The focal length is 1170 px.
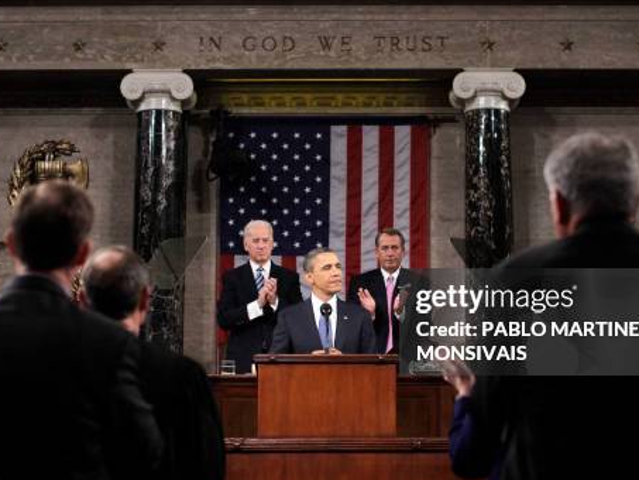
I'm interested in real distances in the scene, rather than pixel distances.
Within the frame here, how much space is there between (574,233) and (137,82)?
29.4ft

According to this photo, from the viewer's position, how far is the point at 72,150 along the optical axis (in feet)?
39.9

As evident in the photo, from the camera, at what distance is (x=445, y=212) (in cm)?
1203

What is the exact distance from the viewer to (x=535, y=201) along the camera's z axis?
12.1 meters

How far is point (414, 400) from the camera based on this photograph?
7.41m

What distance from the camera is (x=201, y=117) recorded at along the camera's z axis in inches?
478

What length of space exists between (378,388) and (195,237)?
6.42m

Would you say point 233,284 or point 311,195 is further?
point 311,195

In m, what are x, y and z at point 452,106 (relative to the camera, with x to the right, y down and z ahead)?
(1.37, -1.38, 12.10)

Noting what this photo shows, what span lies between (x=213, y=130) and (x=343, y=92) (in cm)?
140

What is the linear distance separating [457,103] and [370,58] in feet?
3.17

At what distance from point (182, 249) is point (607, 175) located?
8.71 metres

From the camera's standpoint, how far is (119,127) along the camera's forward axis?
1230 cm

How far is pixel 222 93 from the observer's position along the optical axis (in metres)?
12.1

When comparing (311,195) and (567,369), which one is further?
(311,195)

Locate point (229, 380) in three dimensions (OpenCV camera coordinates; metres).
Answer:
(-0.59, 0.92, 7.70)

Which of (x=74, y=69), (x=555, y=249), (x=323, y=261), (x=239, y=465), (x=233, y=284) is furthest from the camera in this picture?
(x=74, y=69)

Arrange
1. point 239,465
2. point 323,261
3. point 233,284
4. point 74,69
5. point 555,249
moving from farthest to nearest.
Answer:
point 74,69, point 233,284, point 323,261, point 239,465, point 555,249

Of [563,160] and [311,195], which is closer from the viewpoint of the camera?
[563,160]

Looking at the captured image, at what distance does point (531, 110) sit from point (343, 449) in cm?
746

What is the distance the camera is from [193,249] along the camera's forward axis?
37.8ft

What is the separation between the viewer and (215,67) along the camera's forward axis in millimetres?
11308

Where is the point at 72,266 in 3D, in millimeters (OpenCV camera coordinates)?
(-608, 64, 2889)
